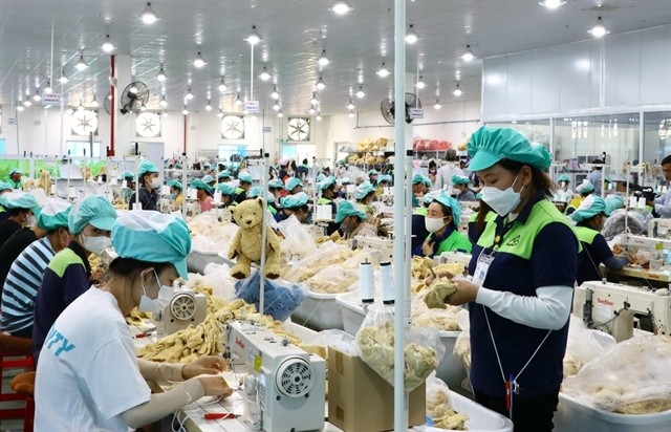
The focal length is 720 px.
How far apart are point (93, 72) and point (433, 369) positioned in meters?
17.6

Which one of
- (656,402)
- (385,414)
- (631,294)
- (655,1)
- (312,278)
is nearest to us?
(385,414)

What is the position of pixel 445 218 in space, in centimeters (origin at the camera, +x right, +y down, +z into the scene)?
(81, 2, 535)

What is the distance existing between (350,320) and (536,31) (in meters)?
9.43

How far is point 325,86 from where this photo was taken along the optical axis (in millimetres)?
19797

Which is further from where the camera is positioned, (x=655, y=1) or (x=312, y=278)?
(x=655, y=1)

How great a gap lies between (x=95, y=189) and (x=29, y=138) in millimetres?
19696

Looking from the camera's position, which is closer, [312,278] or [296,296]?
[296,296]

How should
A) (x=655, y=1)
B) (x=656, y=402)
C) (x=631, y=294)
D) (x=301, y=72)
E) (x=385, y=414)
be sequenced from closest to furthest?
(x=385, y=414), (x=656, y=402), (x=631, y=294), (x=655, y=1), (x=301, y=72)

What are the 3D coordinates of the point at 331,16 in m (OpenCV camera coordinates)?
(-0.06, -3.01, 10.88)

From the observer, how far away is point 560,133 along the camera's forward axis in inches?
543

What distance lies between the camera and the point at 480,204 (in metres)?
2.58

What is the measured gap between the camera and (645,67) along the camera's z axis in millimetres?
11977

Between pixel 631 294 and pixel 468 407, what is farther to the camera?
pixel 631 294

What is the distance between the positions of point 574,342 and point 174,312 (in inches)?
71.5

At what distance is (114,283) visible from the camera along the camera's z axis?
2.09 meters

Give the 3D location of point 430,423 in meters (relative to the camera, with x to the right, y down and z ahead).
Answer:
(0.31, 0.68, 2.36)

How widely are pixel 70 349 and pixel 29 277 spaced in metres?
1.93

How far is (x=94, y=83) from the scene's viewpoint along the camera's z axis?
20234 mm

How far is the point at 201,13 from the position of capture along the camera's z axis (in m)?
10.9

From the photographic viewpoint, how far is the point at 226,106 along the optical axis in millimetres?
26672

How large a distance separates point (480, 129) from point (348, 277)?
2.53m

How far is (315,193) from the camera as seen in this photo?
9.09m
